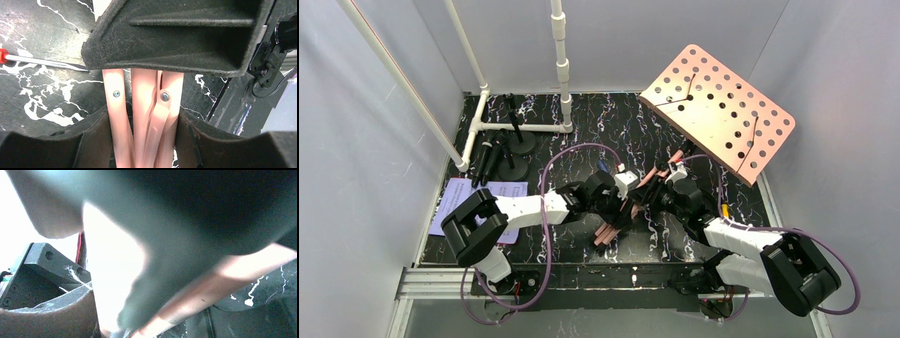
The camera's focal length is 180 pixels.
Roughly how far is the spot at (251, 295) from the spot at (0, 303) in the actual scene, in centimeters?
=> 19.6 centimeters
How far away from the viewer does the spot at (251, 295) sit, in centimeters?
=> 15.4 centimeters
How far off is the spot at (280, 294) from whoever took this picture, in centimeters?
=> 13.7 centimeters
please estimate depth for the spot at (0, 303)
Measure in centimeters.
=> 12.8 centimeters
